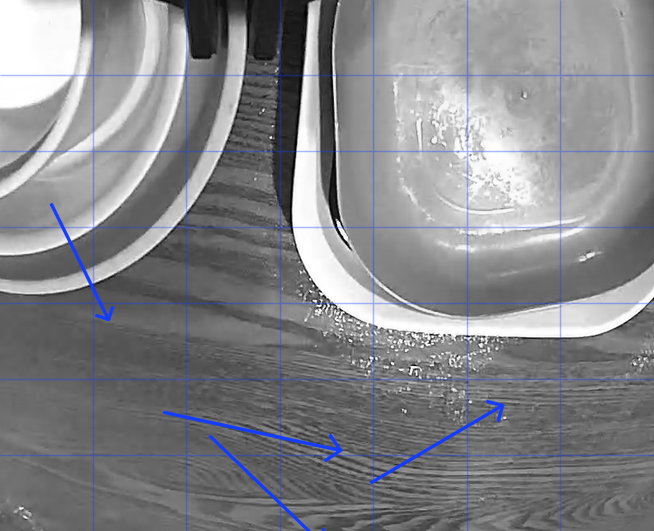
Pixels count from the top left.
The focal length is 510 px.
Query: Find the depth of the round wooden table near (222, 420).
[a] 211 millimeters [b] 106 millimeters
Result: [a]
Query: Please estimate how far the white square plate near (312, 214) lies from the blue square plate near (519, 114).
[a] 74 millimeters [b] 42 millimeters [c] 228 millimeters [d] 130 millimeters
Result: [a]
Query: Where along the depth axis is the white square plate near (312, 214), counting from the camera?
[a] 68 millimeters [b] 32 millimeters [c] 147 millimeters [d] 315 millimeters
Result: [c]
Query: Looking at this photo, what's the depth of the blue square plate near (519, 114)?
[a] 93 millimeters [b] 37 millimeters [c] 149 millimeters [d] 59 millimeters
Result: [c]
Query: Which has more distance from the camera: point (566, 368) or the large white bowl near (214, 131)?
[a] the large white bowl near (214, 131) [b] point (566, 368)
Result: [b]
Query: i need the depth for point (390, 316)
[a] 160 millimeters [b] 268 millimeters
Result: [a]
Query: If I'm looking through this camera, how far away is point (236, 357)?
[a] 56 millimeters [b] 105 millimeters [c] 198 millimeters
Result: [c]
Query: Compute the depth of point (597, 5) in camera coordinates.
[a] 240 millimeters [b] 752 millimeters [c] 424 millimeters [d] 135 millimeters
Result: [d]
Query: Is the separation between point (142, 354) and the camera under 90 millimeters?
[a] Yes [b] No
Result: [b]
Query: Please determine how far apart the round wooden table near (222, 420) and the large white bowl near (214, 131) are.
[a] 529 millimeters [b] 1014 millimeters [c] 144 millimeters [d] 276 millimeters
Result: [c]
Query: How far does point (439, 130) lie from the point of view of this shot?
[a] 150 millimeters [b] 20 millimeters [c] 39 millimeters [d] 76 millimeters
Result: [a]
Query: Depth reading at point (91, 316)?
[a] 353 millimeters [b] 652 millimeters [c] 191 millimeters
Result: [c]
